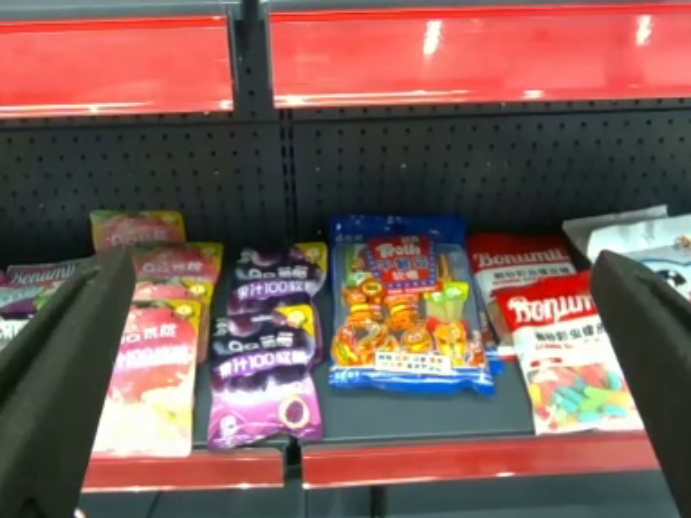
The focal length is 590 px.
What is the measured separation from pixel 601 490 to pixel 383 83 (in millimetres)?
879

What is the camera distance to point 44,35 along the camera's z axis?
0.808 ft

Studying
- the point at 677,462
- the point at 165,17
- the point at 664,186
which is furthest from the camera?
the point at 664,186

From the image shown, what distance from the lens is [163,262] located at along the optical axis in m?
0.68

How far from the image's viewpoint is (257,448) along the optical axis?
0.53 metres

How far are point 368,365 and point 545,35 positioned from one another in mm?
379

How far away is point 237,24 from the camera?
25.5 centimetres

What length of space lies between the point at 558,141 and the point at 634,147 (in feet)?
0.30

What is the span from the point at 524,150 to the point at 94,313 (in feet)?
2.09

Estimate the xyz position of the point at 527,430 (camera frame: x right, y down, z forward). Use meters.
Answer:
(0.178, 0.167, 0.560)

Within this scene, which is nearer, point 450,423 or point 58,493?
point 58,493

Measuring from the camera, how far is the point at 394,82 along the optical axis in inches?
10.19

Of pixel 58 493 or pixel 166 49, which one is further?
pixel 166 49

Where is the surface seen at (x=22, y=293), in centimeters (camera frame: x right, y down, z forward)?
(-37.3, 4.0, 66.0)

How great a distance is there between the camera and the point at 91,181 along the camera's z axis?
656mm

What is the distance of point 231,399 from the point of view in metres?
0.56

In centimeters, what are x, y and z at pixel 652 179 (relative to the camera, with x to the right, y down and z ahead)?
(37.0, -9.4, 71.7)

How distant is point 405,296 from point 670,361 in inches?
21.00

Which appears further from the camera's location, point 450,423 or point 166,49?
point 450,423

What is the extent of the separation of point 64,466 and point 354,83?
210 mm

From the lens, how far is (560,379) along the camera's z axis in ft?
1.90

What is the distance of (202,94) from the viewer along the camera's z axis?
0.850 ft

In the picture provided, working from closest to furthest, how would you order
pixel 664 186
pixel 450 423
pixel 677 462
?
pixel 677 462 < pixel 450 423 < pixel 664 186
